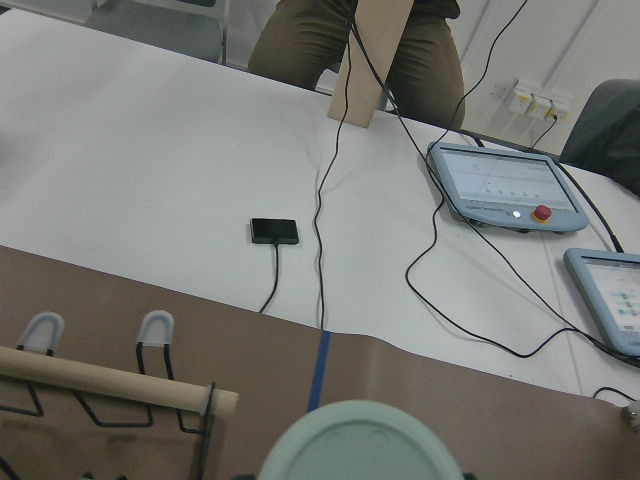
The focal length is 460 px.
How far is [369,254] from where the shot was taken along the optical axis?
0.760m

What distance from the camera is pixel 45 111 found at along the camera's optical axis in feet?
2.631

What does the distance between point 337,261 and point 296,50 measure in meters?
0.636

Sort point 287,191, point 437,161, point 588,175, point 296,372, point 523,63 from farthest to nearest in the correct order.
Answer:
point 523,63 → point 588,175 → point 437,161 → point 287,191 → point 296,372

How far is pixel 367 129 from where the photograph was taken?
3.311 ft

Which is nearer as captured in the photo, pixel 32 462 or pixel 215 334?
pixel 32 462

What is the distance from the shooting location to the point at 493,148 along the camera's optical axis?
103.3 cm

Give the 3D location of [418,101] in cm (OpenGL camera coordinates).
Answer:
(24.3, 34.7, -114.6)

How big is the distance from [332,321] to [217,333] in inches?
8.37

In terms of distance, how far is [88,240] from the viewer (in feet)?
2.116

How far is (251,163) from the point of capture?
2.757 feet

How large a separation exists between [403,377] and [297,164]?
0.492m

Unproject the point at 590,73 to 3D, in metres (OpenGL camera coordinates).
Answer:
(1.294, 0.806, -2.211)

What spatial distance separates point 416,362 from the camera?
51.1 centimetres

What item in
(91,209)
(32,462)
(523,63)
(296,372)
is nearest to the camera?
(32,462)

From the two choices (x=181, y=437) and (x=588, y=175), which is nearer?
(x=181, y=437)

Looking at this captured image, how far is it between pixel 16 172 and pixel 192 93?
37.4cm

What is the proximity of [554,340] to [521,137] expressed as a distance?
6.681 feet

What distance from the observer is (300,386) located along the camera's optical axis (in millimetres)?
463

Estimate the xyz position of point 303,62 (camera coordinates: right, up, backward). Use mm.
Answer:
(-40, 439, -1135)

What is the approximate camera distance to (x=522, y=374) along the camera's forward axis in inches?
26.38

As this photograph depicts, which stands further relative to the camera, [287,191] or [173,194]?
[287,191]

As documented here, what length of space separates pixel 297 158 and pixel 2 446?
2.108ft
